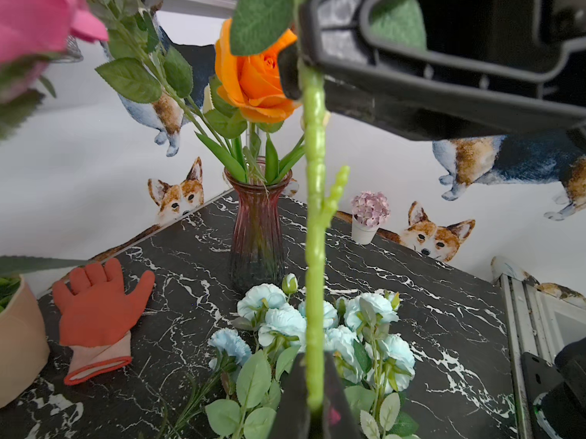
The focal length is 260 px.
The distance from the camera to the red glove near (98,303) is 41.8 cm.
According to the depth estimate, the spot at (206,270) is 51.9 cm from the camera.
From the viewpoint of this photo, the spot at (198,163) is 66.8 cm away.
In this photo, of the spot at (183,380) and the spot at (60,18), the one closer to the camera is the spot at (60,18).
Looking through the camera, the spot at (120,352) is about 37.7 cm away.
